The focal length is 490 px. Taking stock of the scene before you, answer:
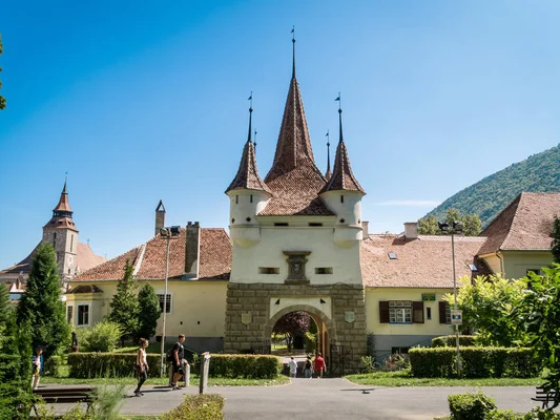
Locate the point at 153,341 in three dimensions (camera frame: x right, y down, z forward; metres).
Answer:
(-8.27, 8.64, 32.26)

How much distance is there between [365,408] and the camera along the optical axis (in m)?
14.6

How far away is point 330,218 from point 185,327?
12.6 m

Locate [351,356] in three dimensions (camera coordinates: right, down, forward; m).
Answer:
(4.16, 8.53, 28.57)

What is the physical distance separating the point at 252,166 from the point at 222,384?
14294 millimetres

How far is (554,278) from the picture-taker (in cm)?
731

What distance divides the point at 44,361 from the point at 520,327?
24393 mm

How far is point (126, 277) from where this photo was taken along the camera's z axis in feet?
103

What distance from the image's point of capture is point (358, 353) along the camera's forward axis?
28.7 meters

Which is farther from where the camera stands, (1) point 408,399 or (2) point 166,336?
(2) point 166,336

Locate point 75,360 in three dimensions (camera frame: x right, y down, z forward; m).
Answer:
(-9.79, 7.21, 23.54)

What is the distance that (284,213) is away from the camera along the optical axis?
97.9ft

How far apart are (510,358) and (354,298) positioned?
30.1 ft

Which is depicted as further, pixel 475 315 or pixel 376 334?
pixel 376 334

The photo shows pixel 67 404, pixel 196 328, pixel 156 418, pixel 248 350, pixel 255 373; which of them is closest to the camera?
pixel 156 418

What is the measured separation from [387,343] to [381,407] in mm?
17227

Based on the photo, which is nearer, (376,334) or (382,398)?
(382,398)

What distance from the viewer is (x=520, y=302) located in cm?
778

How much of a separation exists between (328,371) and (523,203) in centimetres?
1905

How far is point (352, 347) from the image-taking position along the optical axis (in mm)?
28650

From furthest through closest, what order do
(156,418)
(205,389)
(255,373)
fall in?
(255,373) → (205,389) → (156,418)

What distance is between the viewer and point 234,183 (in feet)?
100

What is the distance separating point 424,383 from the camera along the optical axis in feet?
68.5
